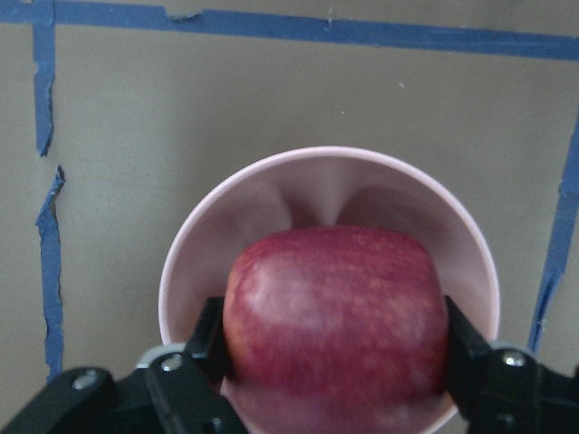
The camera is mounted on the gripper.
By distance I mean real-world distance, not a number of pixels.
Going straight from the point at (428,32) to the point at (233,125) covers 9.3 centimeters.
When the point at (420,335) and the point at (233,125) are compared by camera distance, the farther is the point at (233,125).
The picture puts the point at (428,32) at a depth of 17.9 centimeters.
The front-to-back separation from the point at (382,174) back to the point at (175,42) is 3.3 centimeters.
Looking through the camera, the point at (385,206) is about 16.9 centimeters away.
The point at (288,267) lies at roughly 12.7 centimeters from the camera.
